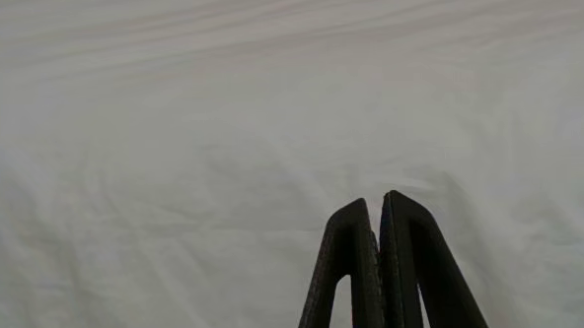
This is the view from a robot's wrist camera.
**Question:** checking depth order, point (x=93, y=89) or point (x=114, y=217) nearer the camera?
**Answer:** Point (x=114, y=217)

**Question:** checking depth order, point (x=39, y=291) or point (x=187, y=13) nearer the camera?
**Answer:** Point (x=39, y=291)

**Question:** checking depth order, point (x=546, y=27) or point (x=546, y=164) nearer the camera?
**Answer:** Point (x=546, y=164)

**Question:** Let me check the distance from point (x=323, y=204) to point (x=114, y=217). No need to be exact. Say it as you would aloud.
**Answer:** Fifteen centimetres

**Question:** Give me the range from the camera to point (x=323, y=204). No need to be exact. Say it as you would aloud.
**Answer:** Forty-four centimetres

